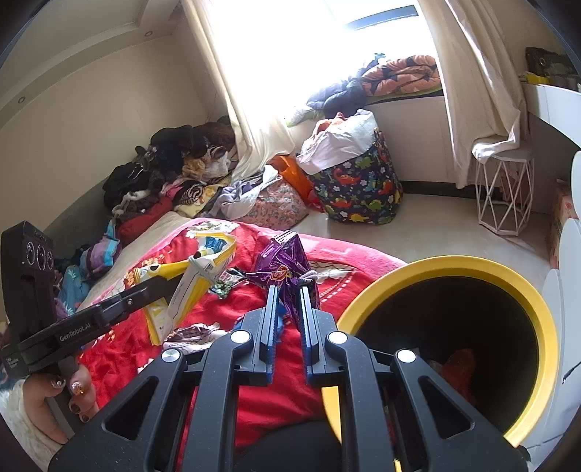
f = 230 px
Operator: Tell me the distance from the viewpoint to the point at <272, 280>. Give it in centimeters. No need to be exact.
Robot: The camera is 14cm from the point at <272, 280>.
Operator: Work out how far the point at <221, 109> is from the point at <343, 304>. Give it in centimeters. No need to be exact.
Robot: I get 240cm.
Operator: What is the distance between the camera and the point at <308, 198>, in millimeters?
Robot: That's 1765mm.
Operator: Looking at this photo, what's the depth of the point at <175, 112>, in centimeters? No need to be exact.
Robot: The depth is 211cm.
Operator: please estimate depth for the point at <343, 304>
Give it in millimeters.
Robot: I'd say 290mm.
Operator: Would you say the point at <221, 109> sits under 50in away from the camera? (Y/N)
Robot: N
